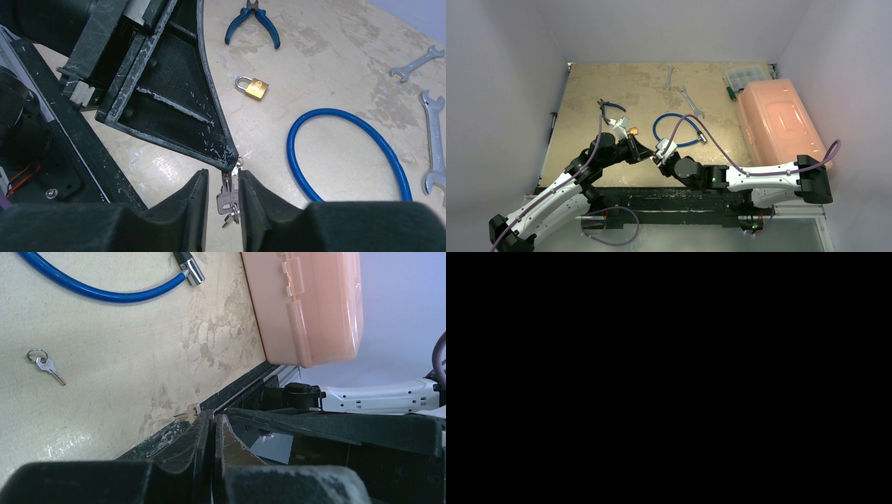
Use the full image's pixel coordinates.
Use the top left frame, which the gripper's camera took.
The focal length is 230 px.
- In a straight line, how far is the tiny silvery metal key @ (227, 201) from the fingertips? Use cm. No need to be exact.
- 3 centimetres
